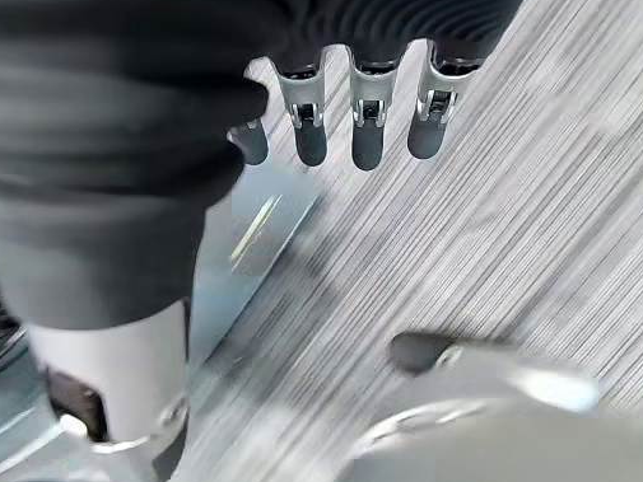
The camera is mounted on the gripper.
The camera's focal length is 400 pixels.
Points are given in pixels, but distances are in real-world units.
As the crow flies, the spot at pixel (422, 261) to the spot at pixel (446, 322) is 3.6 inches.
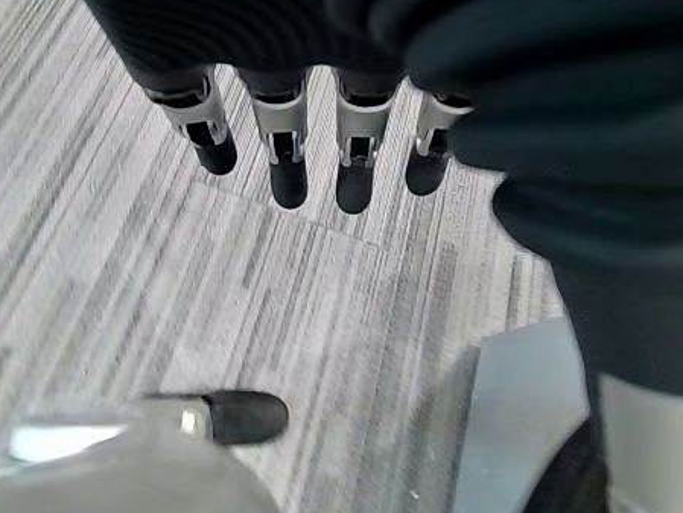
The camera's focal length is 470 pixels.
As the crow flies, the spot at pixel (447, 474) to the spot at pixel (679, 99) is 25.6 inches.
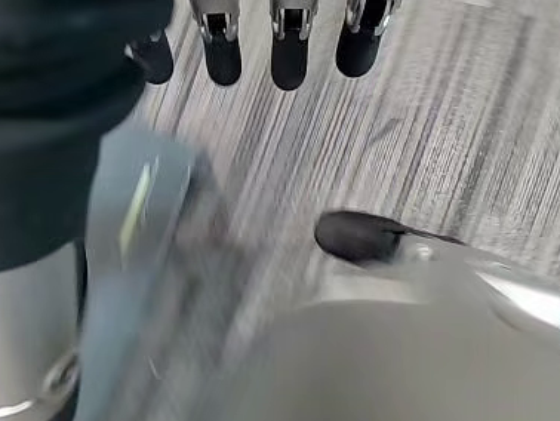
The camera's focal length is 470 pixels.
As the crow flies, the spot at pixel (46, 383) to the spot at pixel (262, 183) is 21.0 inches.
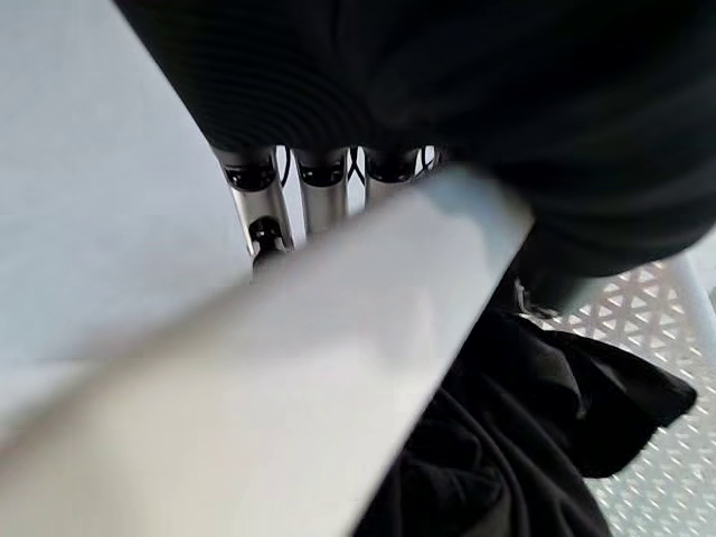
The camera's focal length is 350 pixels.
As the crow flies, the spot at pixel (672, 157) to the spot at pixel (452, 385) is 3.5 inches.
